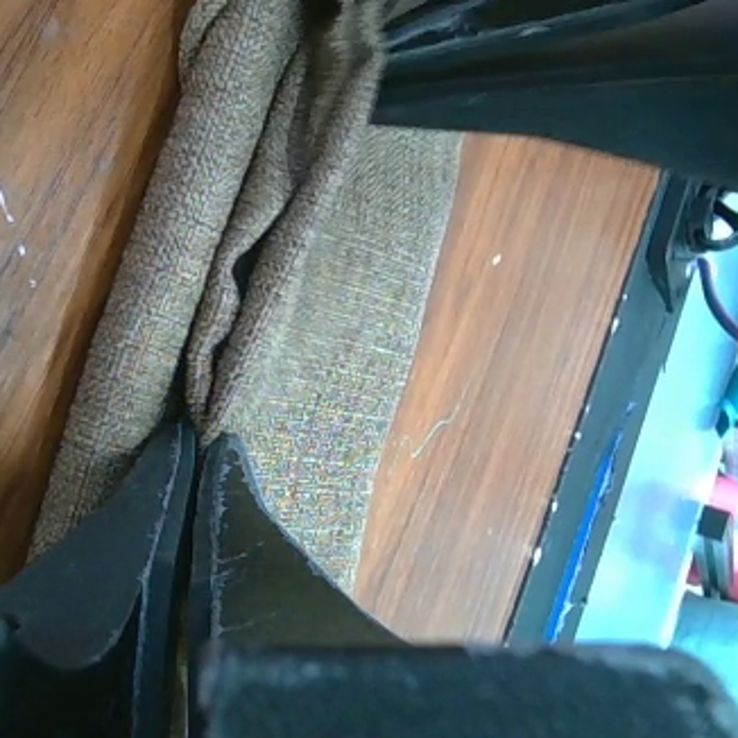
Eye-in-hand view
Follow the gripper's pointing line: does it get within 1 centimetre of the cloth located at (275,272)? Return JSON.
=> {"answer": false}
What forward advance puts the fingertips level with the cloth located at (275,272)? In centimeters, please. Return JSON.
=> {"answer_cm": 2.1}
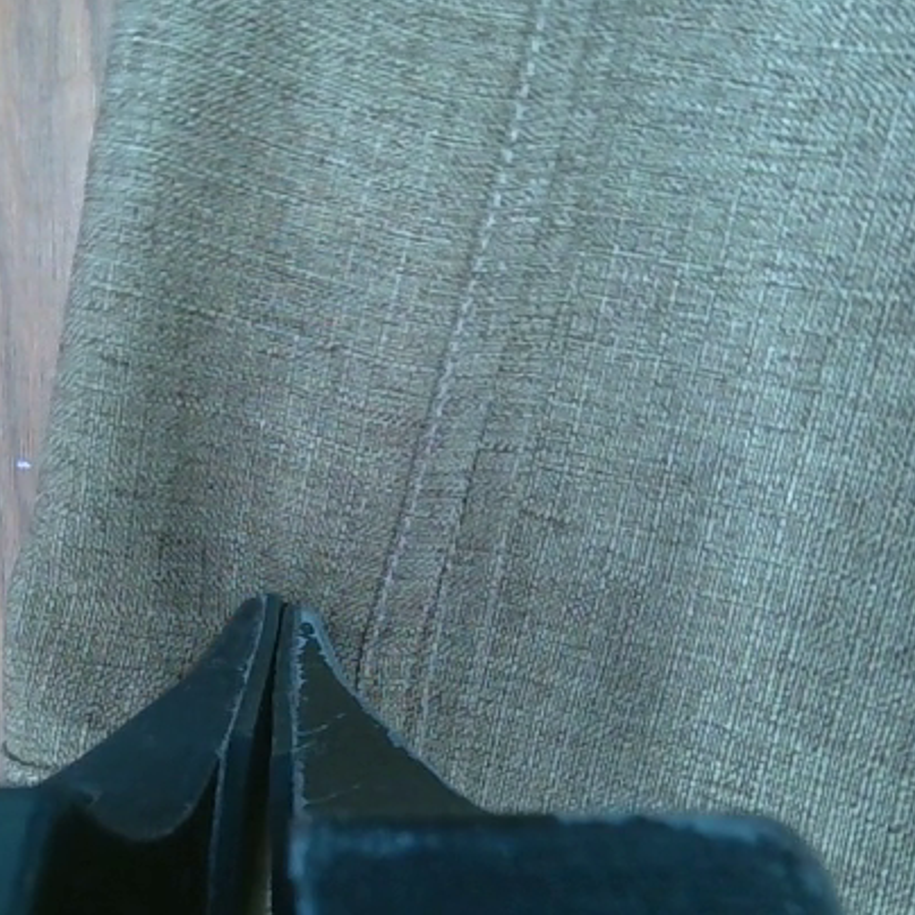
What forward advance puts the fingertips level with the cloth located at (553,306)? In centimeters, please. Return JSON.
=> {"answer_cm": 3.2}
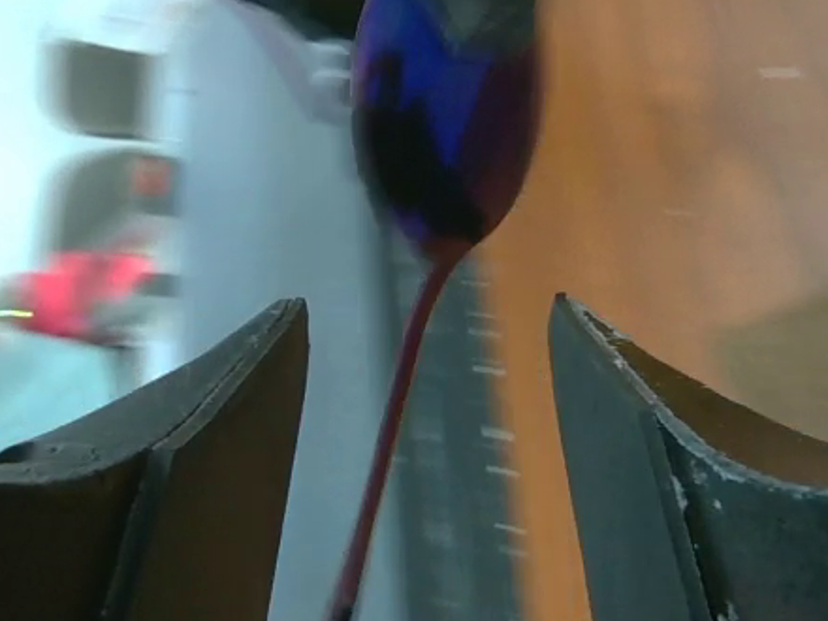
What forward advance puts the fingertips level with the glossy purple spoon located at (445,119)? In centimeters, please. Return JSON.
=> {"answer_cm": 0.9}
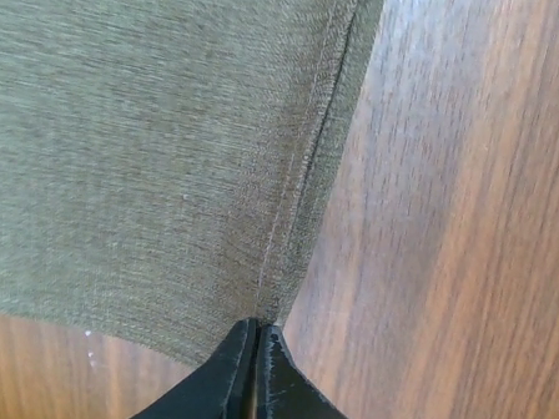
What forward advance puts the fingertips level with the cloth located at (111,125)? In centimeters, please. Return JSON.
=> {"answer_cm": 6.2}
